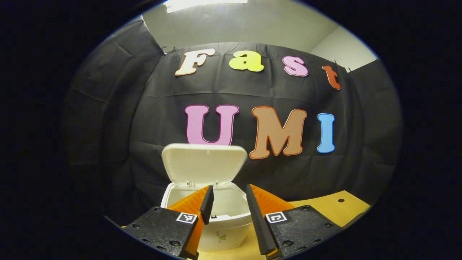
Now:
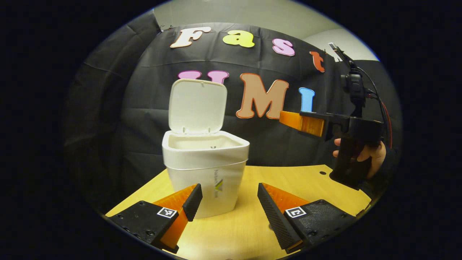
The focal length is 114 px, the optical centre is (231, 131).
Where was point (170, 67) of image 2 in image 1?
[176, 99]
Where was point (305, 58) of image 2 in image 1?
[319, 76]
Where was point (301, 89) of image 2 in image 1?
[320, 116]
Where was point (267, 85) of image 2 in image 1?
[282, 118]
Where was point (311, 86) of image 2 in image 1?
[330, 110]
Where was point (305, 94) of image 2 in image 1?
[325, 120]
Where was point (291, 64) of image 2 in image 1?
[306, 86]
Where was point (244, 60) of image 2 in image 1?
[254, 89]
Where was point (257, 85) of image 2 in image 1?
[272, 119]
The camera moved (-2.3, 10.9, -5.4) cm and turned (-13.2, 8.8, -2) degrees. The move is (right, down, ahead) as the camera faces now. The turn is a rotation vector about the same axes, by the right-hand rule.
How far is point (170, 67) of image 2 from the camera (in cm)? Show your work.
Same point in image 1: (176, 99)
Lens distortion: too large to triangulate
Estimated depth ≈ 55.7 cm
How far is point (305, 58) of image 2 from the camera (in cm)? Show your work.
Same point in image 1: (319, 76)
Lens distortion: too large to triangulate
Estimated depth ≈ 53.5 cm
